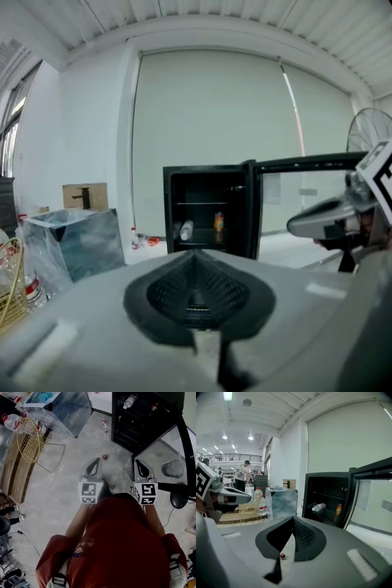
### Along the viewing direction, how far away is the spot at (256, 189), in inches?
18.1

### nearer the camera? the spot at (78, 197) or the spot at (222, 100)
spot at (78, 197)

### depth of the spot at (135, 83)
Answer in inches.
36.7

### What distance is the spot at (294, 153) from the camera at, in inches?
40.3

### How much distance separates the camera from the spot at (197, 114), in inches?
39.0

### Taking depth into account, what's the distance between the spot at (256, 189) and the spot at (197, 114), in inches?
35.3

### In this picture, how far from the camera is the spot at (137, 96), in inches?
37.8

